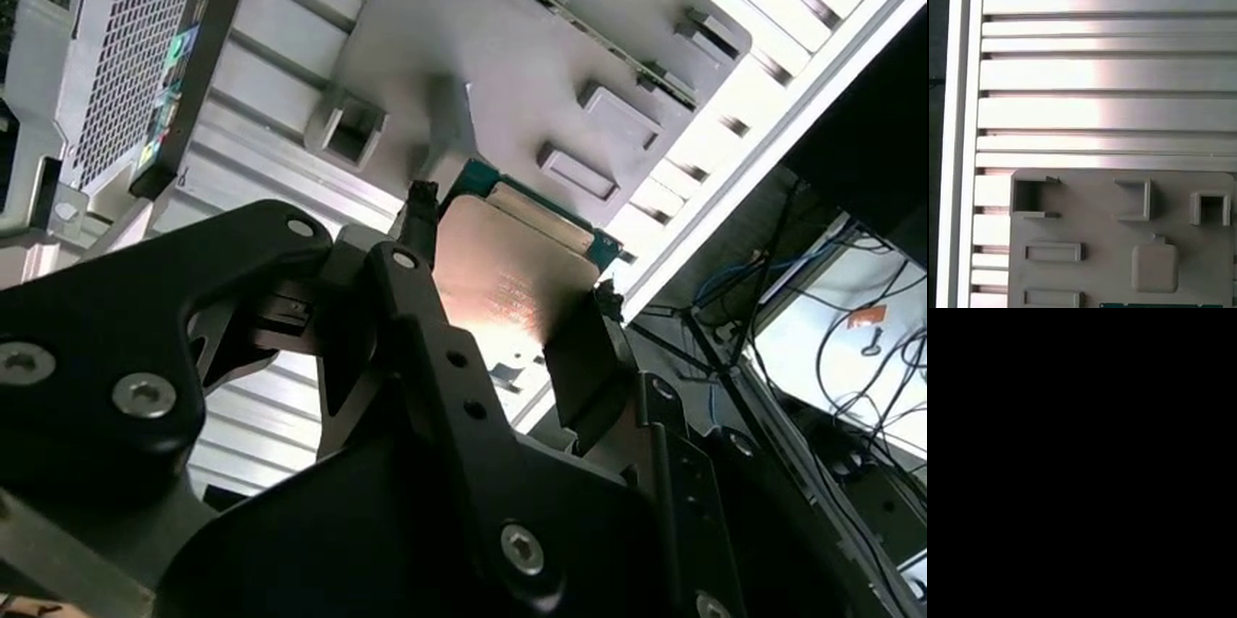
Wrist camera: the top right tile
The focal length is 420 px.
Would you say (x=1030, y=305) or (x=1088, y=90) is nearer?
(x=1030, y=305)

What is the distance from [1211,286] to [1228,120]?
0.161 m

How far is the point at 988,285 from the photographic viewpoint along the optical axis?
16.87 inches

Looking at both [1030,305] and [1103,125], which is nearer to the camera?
[1030,305]

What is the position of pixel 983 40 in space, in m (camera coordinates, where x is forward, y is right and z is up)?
(0.465, -0.102, 0.116)

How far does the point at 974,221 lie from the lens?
0.441 meters

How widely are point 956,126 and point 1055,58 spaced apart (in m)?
0.123

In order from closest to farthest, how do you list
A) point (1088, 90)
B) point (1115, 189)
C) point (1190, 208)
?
1. point (1190, 208)
2. point (1115, 189)
3. point (1088, 90)

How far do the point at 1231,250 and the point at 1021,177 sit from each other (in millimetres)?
207

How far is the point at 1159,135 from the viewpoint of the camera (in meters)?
0.413

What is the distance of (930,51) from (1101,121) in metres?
1.182

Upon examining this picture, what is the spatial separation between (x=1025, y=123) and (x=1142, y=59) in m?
0.135

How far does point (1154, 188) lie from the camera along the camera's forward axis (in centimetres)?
39.2

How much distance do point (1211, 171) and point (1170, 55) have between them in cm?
12.1

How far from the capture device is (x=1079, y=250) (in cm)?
39.3

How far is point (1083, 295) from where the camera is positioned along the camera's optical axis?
1.302ft

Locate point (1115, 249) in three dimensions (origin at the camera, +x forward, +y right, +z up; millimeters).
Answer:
(398, 32, -92)

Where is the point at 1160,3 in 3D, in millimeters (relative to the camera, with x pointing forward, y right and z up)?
(430, 78, 150)

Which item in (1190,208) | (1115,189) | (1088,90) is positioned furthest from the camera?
(1088,90)

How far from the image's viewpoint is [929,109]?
56.35 inches

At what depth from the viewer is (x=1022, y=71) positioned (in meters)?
0.451

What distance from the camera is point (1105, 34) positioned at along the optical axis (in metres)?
0.439

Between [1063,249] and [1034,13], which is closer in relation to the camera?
[1063,249]
